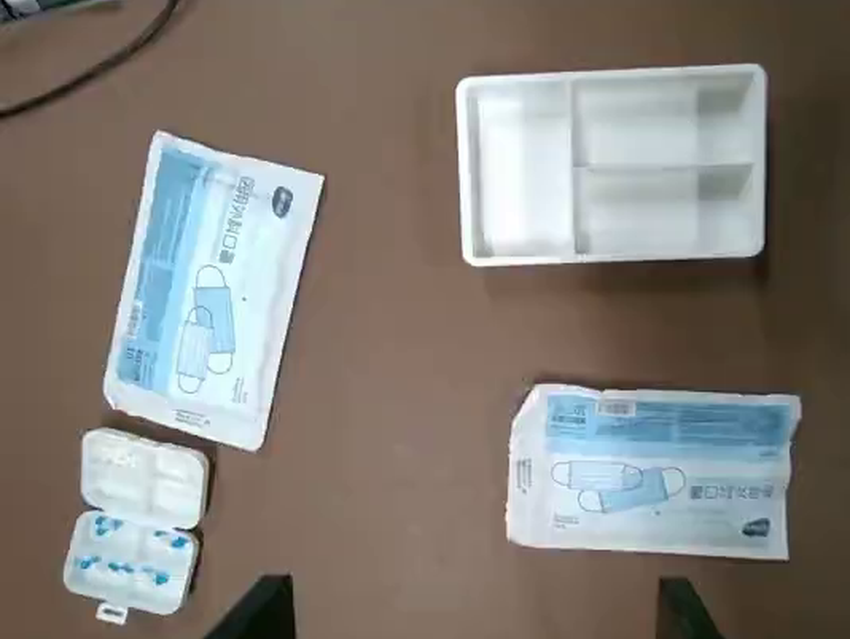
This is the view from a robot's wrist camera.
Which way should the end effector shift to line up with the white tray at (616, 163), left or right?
right
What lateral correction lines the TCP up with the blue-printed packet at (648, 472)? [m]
0.117 m to the right
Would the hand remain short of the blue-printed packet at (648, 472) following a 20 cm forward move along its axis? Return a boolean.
true
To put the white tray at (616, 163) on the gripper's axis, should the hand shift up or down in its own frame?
up
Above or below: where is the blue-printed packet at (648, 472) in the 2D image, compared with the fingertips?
above
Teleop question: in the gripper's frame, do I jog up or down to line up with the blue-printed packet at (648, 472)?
down
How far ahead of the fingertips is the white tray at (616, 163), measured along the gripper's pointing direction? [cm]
around 37.8 cm
